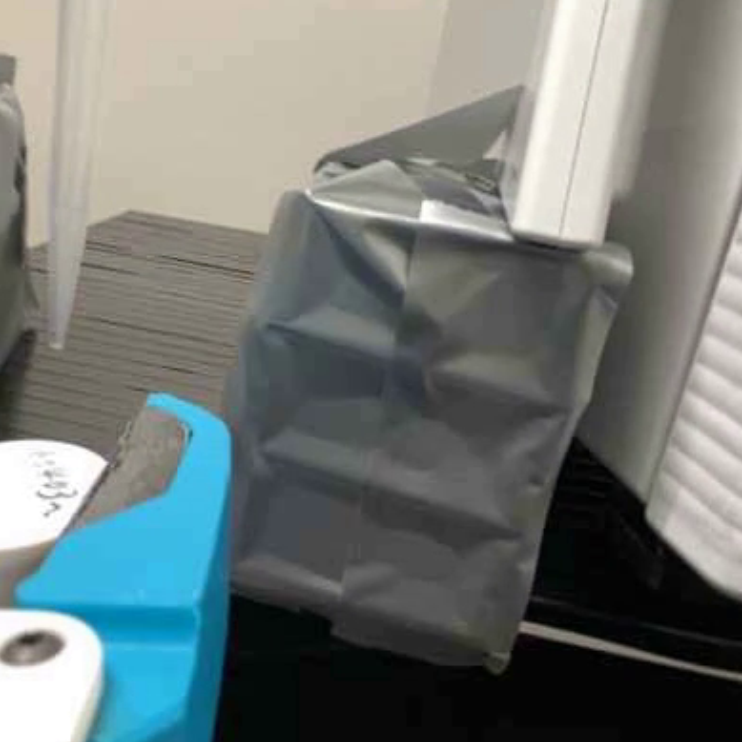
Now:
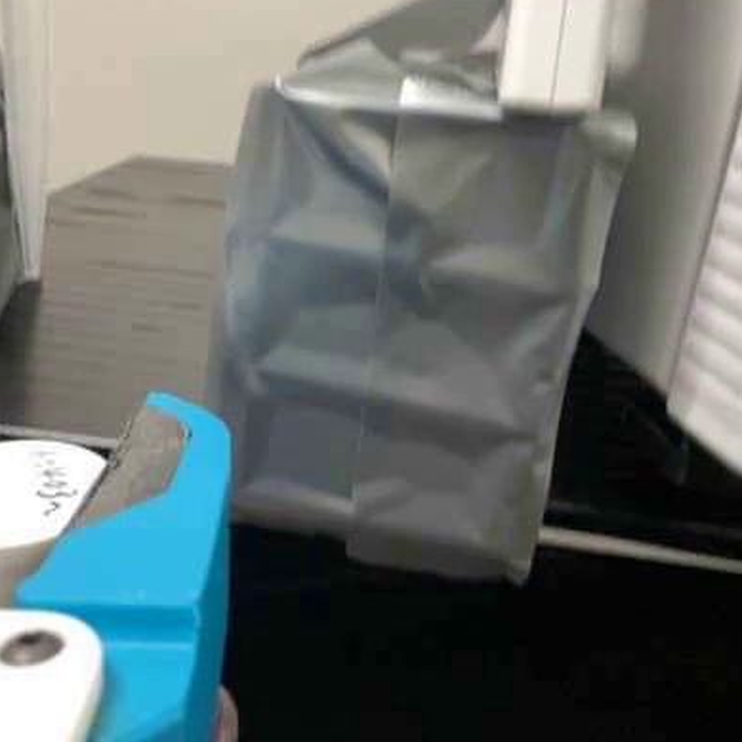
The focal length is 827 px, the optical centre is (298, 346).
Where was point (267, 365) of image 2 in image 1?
[273, 448]
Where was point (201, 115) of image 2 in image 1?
[195, 172]
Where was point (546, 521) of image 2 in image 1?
[526, 616]
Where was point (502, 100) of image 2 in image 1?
[514, 228]
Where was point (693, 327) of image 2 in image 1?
[673, 444]
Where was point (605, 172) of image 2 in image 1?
[603, 299]
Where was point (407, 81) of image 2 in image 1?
[426, 201]
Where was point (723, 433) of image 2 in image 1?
[698, 548]
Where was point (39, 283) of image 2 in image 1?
[37, 334]
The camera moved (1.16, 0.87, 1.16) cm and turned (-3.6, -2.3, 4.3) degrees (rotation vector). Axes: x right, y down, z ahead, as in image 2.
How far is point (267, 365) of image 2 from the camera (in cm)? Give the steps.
Match in image 1: (273, 448)
Lens distortion: small
Without the rotation = (273, 448) rotated by (3.6, 2.3, -4.3) degrees = (312, 396)
Parallax in x = 312 − 267 = 45 px
Pixels from centre = 312 − 298 = 14 px
Depth = (focal length × move right − pixels from centre × move ahead) / parallax = (827 × 1.16 − 14 × 1.16) / 45 = (959.32 − 16.24) / 45 = 943.08 / 45 = 21.0 cm
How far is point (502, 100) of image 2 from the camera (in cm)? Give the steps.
Match in image 1: (514, 228)
Lens distortion: small
Without the rotation = (514, 228) rotated by (3.6, 2.3, -4.3) degrees = (541, 155)
Parallax in y = 155 − 100 = 55 px
Pixels from centre = 155 − 346 = -191 px
Depth = (focal length × move down − pixels from centre × move ahead) / parallax = (827 × 0.87 − (-191) × 1.16) / 55 = (719.49 − (-221.56)) / 55 = 941.05 / 55 = 17.1 cm
